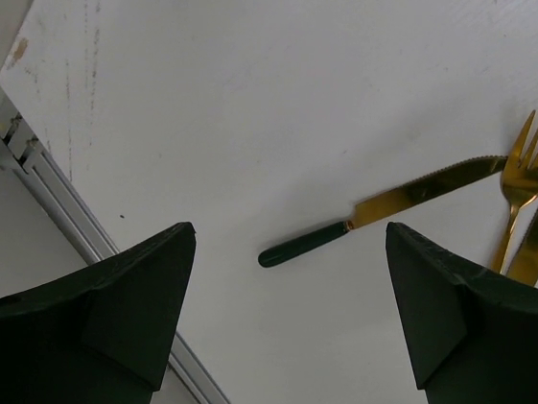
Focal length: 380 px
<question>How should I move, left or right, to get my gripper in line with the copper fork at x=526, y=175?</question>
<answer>Pretty sure it's right.</answer>
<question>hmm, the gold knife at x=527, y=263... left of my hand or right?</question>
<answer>Right for the gold knife at x=527, y=263.</answer>
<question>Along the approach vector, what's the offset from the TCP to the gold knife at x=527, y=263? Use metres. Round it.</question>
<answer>0.03 metres in the pointing direction.</answer>
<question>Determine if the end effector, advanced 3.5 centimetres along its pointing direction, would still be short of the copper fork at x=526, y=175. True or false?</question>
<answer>True</answer>
